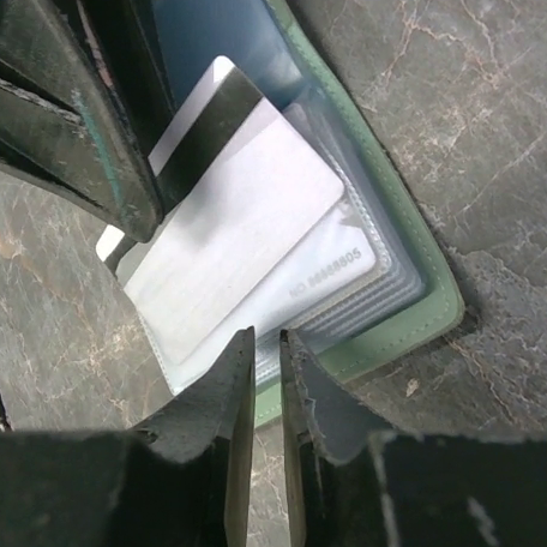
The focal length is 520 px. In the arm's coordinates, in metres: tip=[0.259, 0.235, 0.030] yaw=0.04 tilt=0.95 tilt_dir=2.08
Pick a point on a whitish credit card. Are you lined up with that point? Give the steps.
Whitish credit card: at (246, 232)
Where the gripper would land if lowered vertically: (273, 337)
Offset right in the image: about -0.008 m
Offset up in the image: about 0.031 m
Image right, in the arm's axes = (cos(yaw), sin(yaw)) = (cos(0.04), sin(0.04)) = (0.999, 0.040)
Image up, in the arm's axes = (-sin(yaw), cos(yaw)) = (-0.040, 0.999)
Move = offset right * image right + offset up * image up = -0.008 * (0.999, 0.040) + 0.031 * (-0.040, 0.999) = (-0.009, 0.031) m
New position = tip + move = (0.259, 0.235) + (-0.009, 0.031) = (0.250, 0.266) m
Length of the move = sqrt((-0.009)^2 + 0.031^2) = 0.032 m
Lined up (within 0.02 m)? 0.032 >= 0.02, so no
